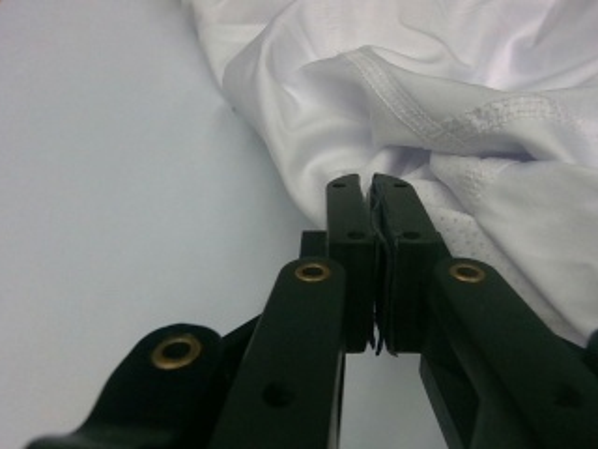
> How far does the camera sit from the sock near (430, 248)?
Not in this picture.
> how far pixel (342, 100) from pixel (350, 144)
15 mm.
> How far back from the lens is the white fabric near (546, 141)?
107 mm.
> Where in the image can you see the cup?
Not in the image.
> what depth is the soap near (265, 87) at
No soap visible.
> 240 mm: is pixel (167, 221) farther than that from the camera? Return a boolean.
False
